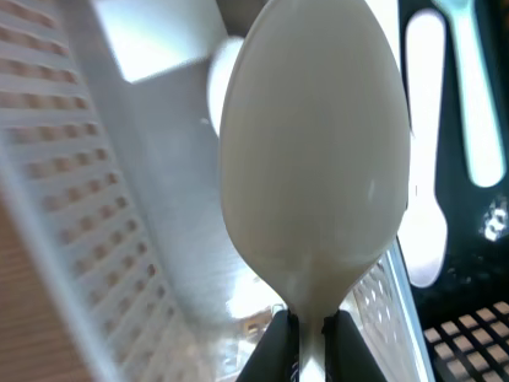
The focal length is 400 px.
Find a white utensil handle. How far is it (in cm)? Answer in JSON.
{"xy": [480, 117], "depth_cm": 23.1}
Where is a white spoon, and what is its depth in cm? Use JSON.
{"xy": [422, 227], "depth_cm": 23.8}
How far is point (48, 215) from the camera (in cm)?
14.3
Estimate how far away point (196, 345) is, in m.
0.242
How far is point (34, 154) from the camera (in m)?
0.147
